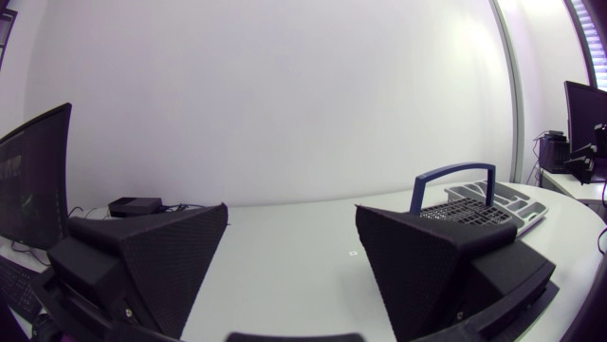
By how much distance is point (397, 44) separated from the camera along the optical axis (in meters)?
0.760

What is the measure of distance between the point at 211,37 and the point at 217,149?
0.455 m

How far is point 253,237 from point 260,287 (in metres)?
0.213

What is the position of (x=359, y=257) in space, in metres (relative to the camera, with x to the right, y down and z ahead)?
(0.146, 0.230, 0.426)

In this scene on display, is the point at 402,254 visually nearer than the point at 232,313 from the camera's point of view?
Yes

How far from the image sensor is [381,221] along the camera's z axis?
0.254ft

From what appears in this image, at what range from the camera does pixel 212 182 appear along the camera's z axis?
0.802 m

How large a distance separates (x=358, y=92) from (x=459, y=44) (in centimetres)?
70.5

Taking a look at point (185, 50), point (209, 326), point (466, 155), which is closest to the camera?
point (209, 326)

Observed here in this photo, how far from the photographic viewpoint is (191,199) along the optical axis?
806 mm

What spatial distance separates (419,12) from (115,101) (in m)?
1.509

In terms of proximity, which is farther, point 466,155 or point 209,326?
point 466,155

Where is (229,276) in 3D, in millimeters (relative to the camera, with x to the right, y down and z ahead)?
(-137, 254, 383)

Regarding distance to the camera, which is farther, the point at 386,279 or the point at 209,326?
the point at 209,326

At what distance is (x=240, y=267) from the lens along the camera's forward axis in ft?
1.376

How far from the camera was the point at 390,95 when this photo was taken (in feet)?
2.603

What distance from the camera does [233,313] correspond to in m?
0.279

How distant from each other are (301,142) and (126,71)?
2.858 ft

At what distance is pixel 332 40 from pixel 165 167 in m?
0.851

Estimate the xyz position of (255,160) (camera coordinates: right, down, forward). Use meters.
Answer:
(-0.147, 0.019, 0.798)

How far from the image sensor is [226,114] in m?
0.769

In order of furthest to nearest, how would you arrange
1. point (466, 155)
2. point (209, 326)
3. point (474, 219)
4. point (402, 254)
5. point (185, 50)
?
1. point (466, 155)
2. point (185, 50)
3. point (474, 219)
4. point (209, 326)
5. point (402, 254)

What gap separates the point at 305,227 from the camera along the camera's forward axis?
1.995 feet
